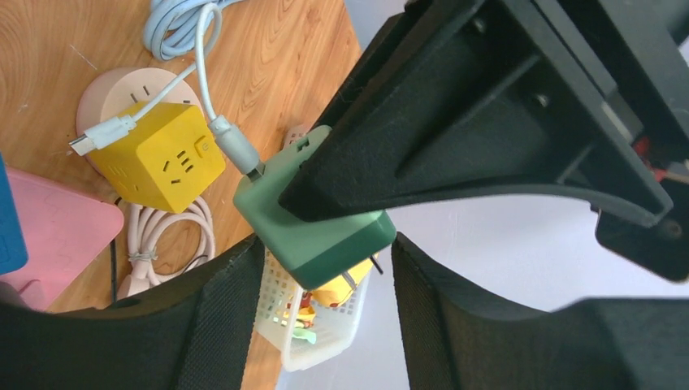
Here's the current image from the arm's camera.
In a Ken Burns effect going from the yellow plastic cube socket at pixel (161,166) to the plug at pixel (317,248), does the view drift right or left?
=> right
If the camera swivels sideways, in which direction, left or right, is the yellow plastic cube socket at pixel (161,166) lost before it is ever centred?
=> right
